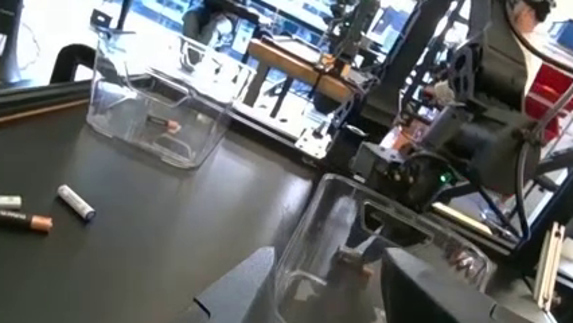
Which side edge of the frame is the white battery seen at (75,202) farthest from: left or right? right
A person stands in front of the camera, facing it. Which of their hands, left or right, is nearer to the dark copper-banded battery seen at (7,220)? right
If the gripper's lateral error is its position minus the white battery seen at (75,202)'s, with rightward positive in the camera view, is that error negative or positive? positive
